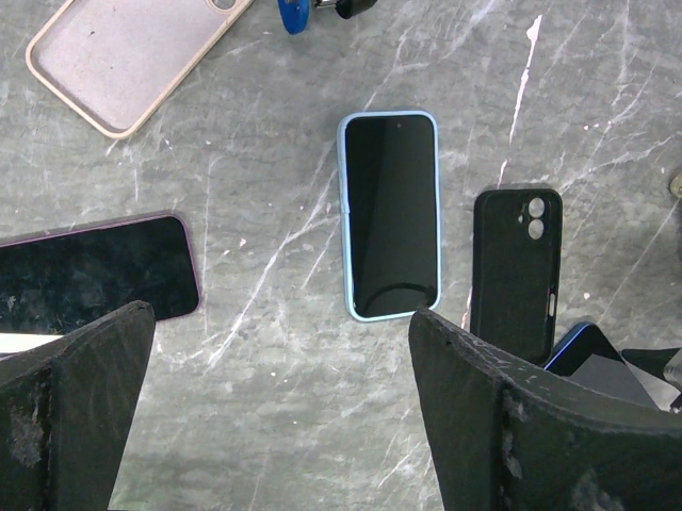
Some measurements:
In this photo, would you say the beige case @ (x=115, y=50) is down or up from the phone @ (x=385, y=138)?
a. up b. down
a
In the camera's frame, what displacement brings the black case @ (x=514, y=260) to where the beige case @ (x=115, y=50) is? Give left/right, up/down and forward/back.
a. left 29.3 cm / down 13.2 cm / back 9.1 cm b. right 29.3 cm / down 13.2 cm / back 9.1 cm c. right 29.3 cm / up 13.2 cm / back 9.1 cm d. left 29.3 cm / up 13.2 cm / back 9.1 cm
d
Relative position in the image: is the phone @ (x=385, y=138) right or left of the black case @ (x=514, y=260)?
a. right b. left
b
